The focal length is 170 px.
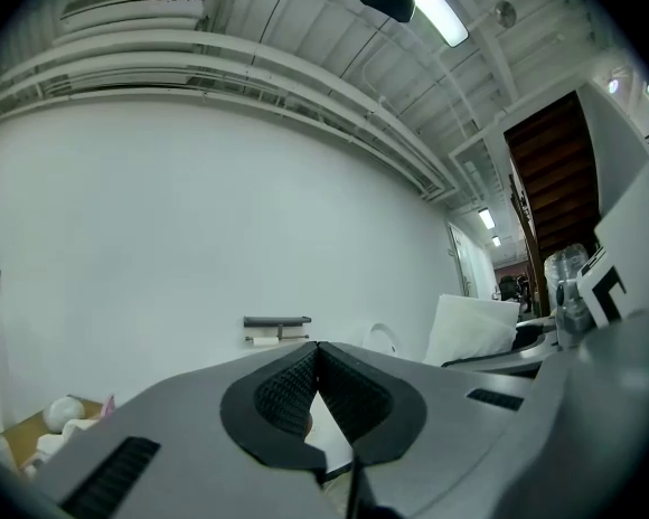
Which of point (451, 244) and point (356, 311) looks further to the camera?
point (451, 244)

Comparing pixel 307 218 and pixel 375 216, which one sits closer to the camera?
pixel 307 218

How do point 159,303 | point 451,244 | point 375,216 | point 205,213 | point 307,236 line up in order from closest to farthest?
point 159,303, point 205,213, point 307,236, point 375,216, point 451,244

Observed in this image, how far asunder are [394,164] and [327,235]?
4.409 feet

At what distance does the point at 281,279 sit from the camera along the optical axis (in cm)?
84.8

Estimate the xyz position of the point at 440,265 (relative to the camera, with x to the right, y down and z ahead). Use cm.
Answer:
(148.1, 7.6, 194.4)

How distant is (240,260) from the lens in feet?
2.492

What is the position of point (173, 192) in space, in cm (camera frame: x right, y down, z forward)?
(-78.5, -35.6, 66.6)

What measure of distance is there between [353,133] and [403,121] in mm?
698

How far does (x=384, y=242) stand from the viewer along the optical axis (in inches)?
55.55

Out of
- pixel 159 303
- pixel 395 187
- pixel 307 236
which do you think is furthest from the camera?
pixel 395 187

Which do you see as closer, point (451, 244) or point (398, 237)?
point (398, 237)

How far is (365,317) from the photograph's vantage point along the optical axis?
3.518ft

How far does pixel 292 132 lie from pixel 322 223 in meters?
0.917

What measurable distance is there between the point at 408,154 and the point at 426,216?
93.6cm

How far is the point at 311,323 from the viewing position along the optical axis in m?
0.863

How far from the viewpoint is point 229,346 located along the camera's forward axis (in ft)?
2.061

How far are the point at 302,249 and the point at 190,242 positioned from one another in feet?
1.927

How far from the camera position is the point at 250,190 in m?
0.904

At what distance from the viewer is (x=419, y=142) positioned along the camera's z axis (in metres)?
1.409

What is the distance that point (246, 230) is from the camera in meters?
0.826

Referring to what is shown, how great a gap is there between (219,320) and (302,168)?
1141mm

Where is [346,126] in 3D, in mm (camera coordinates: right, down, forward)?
(226, -1293, 1402)
